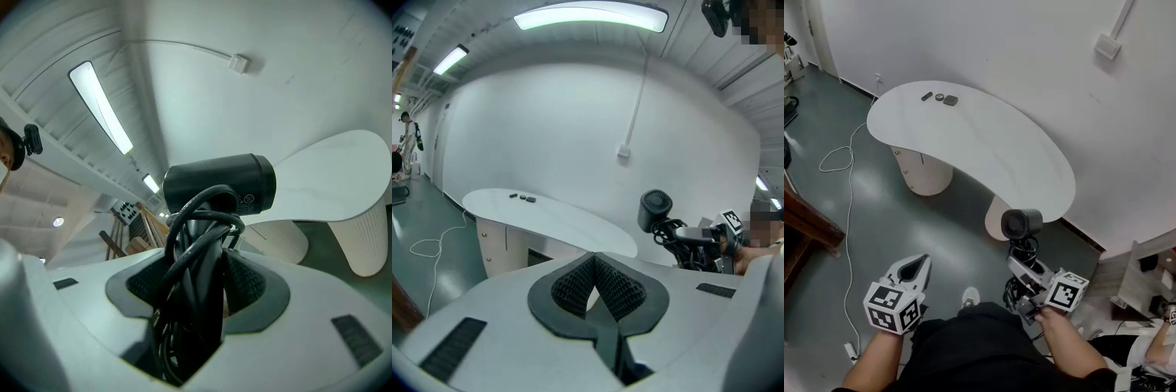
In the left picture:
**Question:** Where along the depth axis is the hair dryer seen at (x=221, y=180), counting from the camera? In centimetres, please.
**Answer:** 12.0cm.

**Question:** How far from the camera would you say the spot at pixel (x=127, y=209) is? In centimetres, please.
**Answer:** 532.5cm.

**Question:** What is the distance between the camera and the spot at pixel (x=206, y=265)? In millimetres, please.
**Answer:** 91mm.

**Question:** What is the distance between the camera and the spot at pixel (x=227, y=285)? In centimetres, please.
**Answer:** 9.0cm.

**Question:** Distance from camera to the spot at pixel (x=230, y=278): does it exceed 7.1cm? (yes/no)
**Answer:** Yes.

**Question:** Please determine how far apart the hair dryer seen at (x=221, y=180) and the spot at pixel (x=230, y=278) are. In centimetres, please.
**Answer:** 9.7cm.

